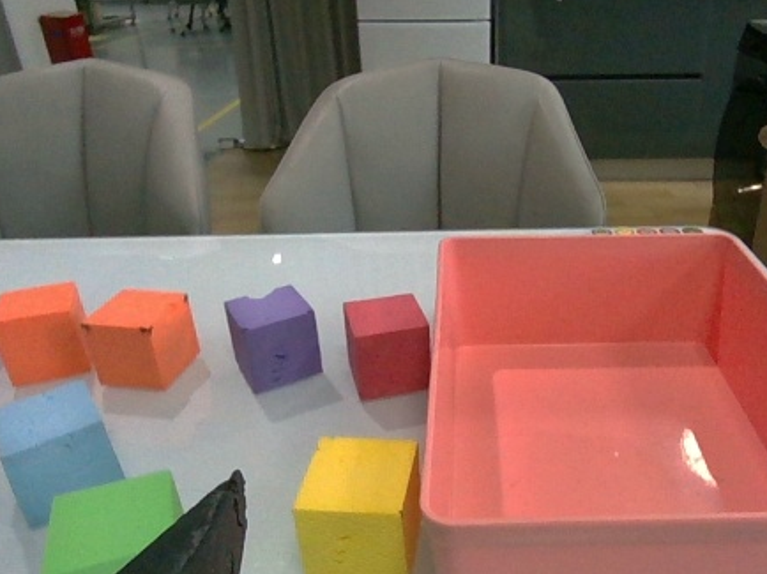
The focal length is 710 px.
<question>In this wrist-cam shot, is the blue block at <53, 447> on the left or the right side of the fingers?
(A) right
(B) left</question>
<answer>B</answer>
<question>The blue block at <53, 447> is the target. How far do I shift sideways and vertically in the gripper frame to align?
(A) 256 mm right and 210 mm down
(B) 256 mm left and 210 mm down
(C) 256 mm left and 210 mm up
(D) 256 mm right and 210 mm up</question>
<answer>B</answer>
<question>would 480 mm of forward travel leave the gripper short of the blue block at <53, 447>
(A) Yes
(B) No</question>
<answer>B</answer>
